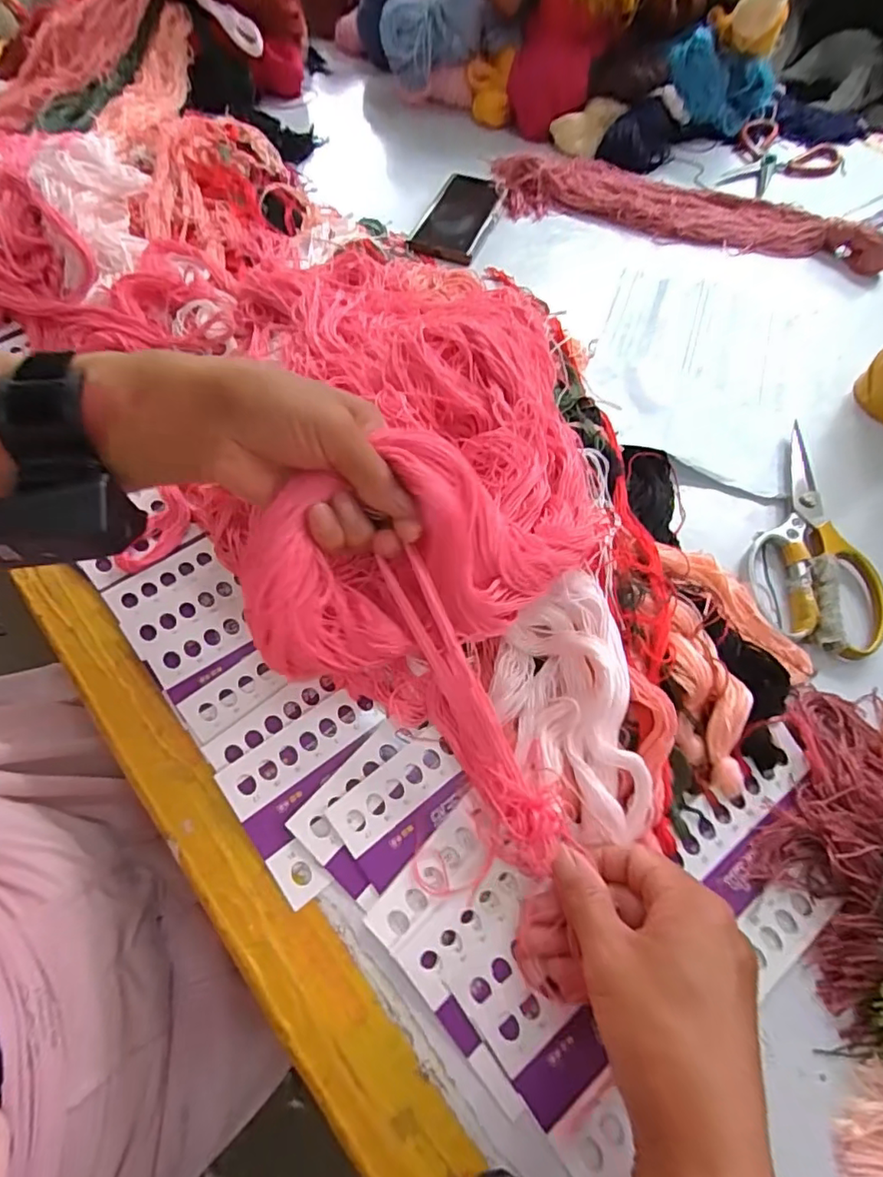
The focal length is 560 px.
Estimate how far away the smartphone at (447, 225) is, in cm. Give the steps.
Opposite edges: (479, 178), (435, 259)
Real size parallel to the image plane ≈ 10.2 cm
Size in the image = sqrt((479 - 435)^2 + (259 - 178)^2) = 92 px
Depth = focal length * real size / size in the image = 560 * 10.2 / 92 = 62.1 cm
